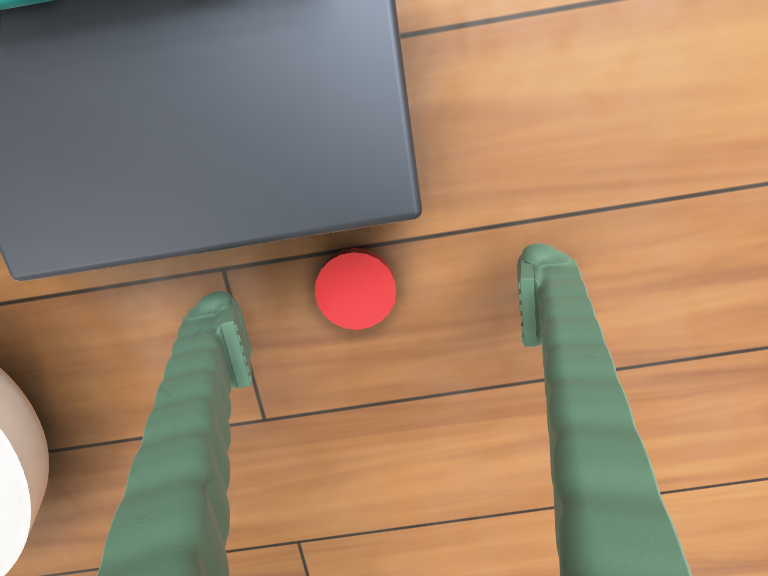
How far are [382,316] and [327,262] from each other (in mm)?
42

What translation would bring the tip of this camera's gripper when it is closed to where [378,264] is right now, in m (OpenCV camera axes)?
(-0.001, -0.021, 0.002)

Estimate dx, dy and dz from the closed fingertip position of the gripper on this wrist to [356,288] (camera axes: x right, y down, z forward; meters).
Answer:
(-0.013, -0.008, 0.006)

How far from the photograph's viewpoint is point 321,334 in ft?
0.861

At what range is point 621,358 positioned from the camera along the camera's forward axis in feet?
0.886

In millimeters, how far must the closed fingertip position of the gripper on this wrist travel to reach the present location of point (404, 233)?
42

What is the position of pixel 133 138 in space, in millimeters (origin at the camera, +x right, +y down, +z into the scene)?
(-98, -58, 173)

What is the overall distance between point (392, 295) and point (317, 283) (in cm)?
4.1

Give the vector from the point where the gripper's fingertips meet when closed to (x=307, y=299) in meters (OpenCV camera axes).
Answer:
(-0.042, -0.002, 0.022)

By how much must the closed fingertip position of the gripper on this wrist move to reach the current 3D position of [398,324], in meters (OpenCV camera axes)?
(0.010, 0.013, 0.028)

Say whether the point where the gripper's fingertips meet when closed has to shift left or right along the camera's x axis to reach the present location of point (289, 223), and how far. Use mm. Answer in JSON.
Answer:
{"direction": "left", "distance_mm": 37}

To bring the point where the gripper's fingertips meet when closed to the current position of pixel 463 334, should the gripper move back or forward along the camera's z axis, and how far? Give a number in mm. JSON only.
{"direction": "forward", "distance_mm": 30}

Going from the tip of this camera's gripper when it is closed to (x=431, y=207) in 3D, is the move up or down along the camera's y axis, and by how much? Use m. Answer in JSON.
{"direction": "up", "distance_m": 0.052}

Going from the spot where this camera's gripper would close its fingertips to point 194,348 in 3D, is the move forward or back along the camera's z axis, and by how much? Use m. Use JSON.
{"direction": "back", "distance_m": 0.057}

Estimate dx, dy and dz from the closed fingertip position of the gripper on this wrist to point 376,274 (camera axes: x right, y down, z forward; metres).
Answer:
(-0.002, -0.016, 0.004)

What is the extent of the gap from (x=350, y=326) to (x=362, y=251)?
42mm

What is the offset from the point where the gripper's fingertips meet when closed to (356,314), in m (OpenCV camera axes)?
(-0.013, 0.006, 0.010)

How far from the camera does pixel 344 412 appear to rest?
0.279 metres

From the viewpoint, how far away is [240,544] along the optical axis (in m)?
0.310

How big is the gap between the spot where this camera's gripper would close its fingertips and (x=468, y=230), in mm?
64
